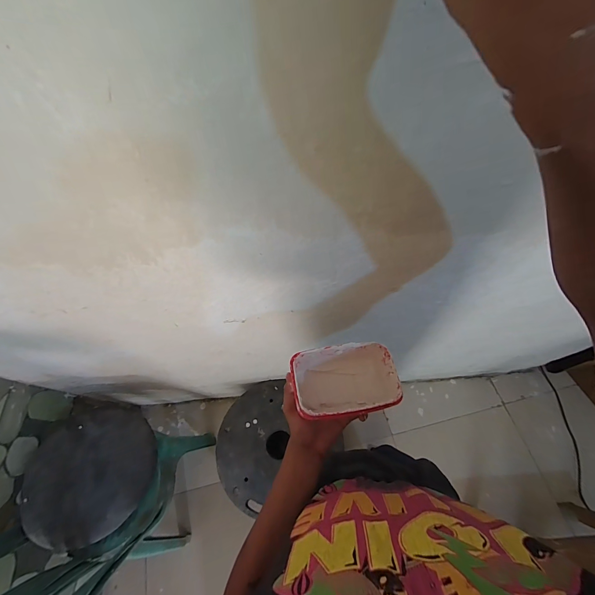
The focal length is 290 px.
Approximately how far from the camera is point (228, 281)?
0.533 m

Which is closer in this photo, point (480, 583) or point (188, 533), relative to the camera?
point (480, 583)

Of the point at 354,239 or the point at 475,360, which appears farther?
the point at 475,360

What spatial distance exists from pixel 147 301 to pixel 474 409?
1.609 meters

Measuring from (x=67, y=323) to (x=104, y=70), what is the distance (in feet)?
1.858

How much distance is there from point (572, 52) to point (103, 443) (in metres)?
1.232

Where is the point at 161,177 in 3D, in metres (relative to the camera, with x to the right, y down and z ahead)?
(-0.151, -0.134, 0.328)

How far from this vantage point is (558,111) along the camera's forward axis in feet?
0.383

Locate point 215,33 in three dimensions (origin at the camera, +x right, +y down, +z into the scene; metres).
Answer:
(-0.061, -0.196, 0.219)

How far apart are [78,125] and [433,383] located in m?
1.708

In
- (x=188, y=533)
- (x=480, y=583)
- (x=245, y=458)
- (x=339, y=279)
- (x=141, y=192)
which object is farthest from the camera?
(x=188, y=533)

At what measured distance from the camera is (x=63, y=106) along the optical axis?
25.4 cm

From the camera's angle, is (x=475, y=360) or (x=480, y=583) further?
(x=475, y=360)

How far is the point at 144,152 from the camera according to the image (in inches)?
11.74

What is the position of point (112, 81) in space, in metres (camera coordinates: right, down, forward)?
(-0.151, -0.176, 0.241)

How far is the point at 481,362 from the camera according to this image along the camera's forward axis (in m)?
1.333

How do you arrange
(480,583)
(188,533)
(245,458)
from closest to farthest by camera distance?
(480,583) < (245,458) < (188,533)

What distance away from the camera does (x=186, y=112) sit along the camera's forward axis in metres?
0.269

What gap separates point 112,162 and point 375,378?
46.0cm

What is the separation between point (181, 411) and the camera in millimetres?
1559

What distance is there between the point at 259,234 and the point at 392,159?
0.197m

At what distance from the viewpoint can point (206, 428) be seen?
60.27 inches

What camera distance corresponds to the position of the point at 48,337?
2.251 feet
